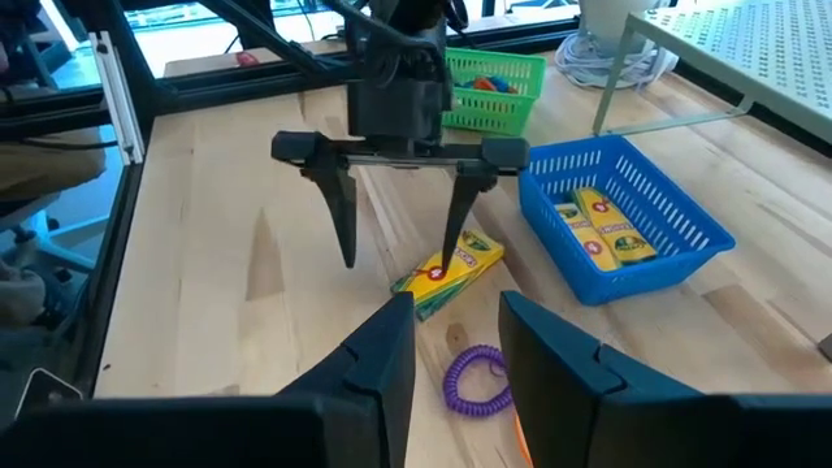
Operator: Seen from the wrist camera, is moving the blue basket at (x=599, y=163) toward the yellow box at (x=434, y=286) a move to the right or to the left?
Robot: Left.
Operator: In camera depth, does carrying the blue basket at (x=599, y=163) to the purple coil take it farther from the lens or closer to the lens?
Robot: Closer.
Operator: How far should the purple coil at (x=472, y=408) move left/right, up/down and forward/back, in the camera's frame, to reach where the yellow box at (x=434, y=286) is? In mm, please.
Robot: Left 22mm / up 70mm / forward 62mm.
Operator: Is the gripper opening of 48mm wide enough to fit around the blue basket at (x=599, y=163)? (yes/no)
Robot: No.
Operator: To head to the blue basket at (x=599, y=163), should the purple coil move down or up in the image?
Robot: Up.
